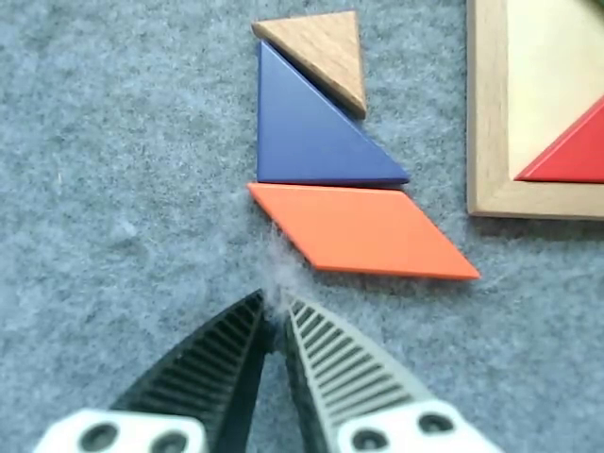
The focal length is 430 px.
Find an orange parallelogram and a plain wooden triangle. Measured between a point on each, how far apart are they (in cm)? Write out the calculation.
Orange parallelogram: pixel (363, 231), depth ≈ 12.5 cm
Plain wooden triangle: pixel (321, 48), depth ≈ 13.3 cm
Gap across the image ≈ 5.8 cm
Depth gap = 13.3 - 12.5 = 0.8 cm
Distance = √(gap across the image² + depth gap²) = √(5.8² + 0.8²) = 5.9 cm
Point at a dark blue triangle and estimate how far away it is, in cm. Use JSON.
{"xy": [307, 132], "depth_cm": 13.1}
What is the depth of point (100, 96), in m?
0.145
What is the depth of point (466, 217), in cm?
13.4
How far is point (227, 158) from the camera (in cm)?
14.0
